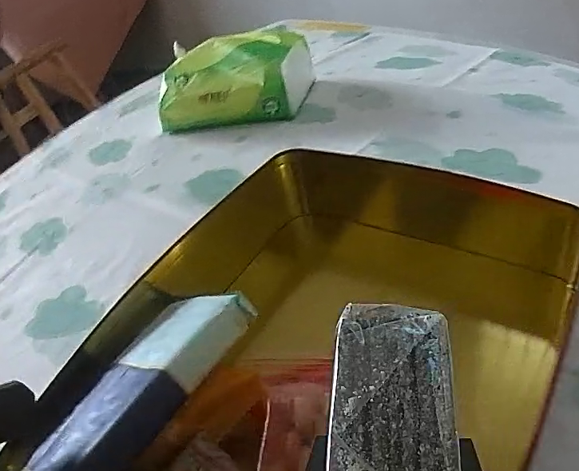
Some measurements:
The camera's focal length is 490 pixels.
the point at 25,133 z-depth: 1.154 meters
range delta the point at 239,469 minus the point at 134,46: -2.295 meters
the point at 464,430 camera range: 0.192 meters
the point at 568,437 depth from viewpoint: 0.175 meters
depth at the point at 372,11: 1.382 meters
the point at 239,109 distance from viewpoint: 0.463 meters
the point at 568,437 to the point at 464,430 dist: 0.048 meters
